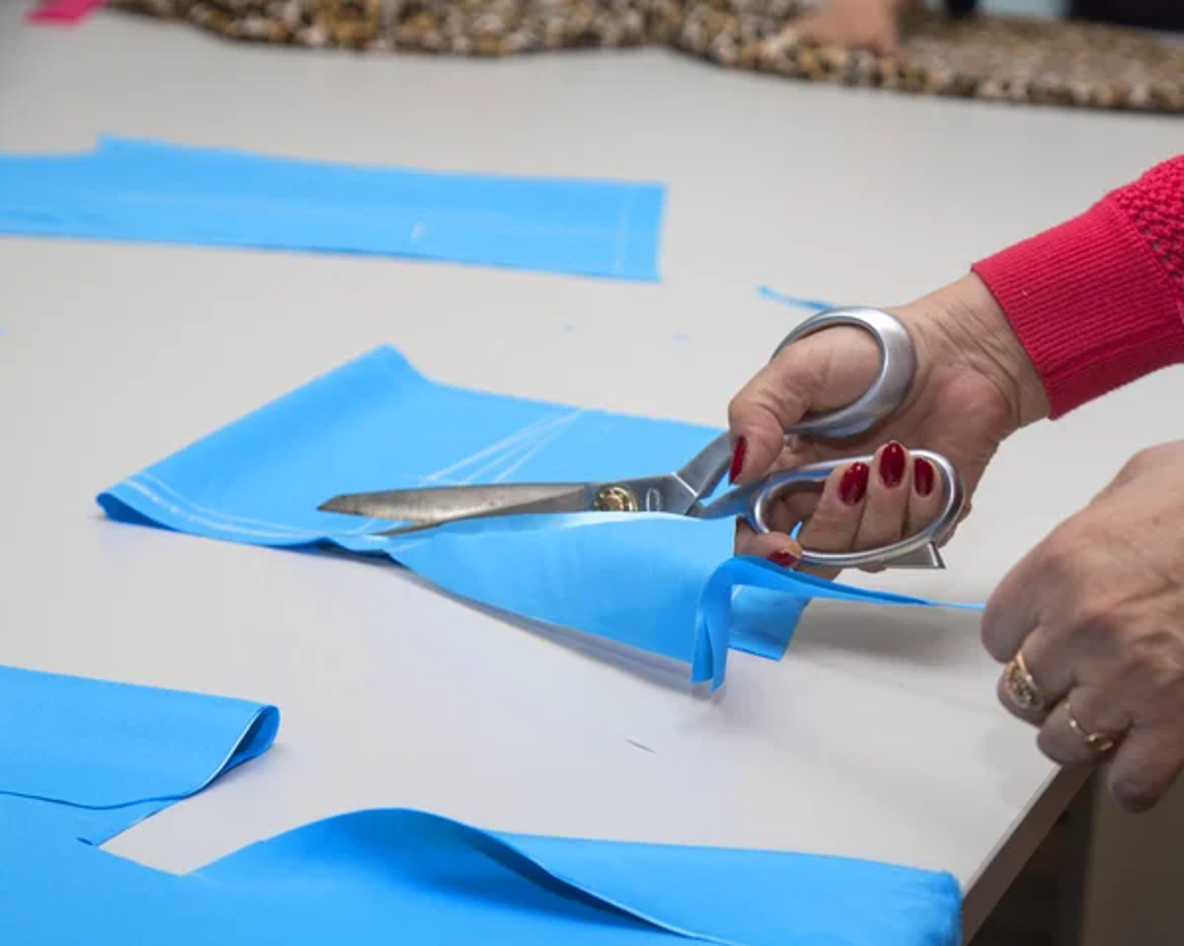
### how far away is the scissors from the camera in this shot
~799 millimeters.

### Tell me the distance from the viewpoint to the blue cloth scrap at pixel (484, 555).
~772 millimeters.

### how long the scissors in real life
~221 millimeters.

